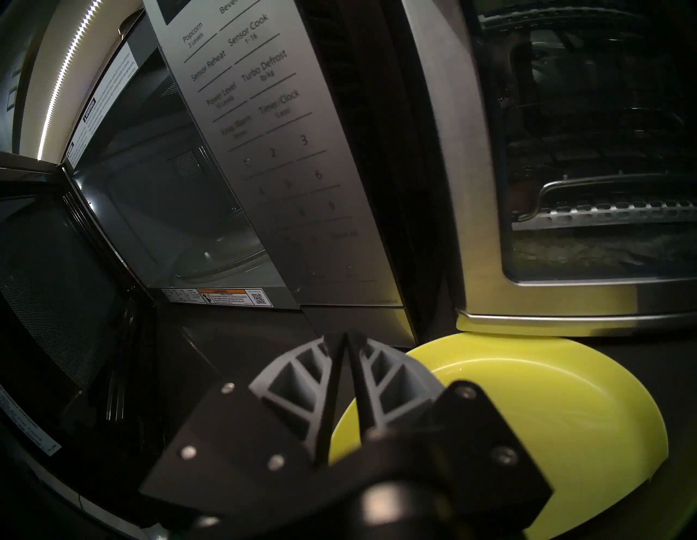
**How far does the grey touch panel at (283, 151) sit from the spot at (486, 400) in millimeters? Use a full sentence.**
The distance from the spot at (486, 400) to the grey touch panel at (283, 151) is 133 mm.

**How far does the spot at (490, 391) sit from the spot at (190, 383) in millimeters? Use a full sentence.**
The distance from the spot at (190, 383) to the spot at (490, 391) is 282 mm.

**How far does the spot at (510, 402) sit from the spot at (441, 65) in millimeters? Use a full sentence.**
The distance from the spot at (441, 65) to the spot at (510, 402) is 178 mm.

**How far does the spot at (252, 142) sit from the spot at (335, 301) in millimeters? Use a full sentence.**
The distance from the spot at (335, 301) to the spot at (252, 142) is 113 mm.

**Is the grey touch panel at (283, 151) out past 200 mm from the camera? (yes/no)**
No

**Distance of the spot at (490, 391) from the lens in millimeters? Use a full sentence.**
The spot at (490, 391) has a depth from the camera of 153 mm.

